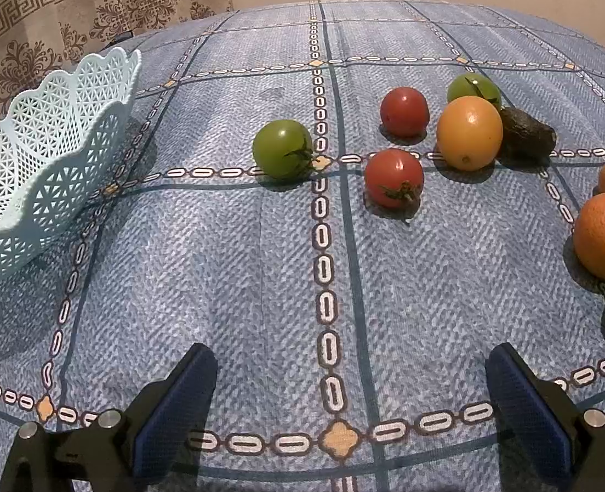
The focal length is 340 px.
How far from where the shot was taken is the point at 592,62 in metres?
0.235

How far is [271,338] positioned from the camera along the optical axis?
0.392 feet

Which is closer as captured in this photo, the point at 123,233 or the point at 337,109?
the point at 123,233

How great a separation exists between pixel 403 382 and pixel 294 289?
0.177 ft

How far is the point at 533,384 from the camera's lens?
0.229 feet

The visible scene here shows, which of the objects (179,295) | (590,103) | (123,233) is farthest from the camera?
(590,103)

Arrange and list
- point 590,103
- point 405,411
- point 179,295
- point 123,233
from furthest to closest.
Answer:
point 590,103 > point 123,233 > point 179,295 > point 405,411

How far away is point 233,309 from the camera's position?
0.128m

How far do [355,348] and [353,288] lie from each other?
0.024 meters

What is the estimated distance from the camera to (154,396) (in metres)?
0.080

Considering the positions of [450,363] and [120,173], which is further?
[120,173]

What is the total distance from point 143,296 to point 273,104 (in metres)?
0.151

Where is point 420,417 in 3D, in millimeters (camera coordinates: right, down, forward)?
(37, 56, 95)

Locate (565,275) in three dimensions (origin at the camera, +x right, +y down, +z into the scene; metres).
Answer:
(0.115, 0.013, 0.115)

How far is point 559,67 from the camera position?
8.88 inches

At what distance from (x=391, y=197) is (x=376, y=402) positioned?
8.2 centimetres

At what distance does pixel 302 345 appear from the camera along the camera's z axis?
11.6 centimetres

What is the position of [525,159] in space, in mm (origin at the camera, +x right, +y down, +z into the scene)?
(128, -52, 160)

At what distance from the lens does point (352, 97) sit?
0.211 m

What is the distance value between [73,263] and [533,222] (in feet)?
0.764

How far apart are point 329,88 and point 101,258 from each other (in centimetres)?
18.3

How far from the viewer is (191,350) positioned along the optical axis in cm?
10.4

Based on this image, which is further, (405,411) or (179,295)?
(179,295)
